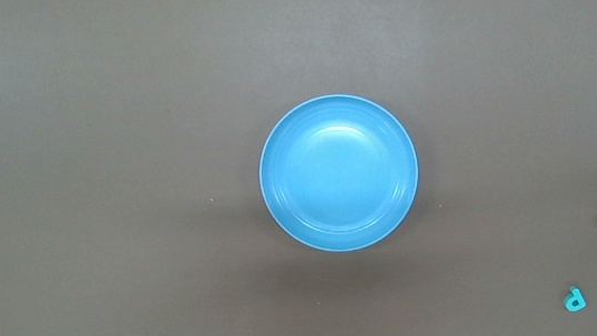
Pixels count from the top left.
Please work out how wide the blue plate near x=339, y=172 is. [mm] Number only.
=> 200
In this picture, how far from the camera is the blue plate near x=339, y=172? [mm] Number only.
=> 559
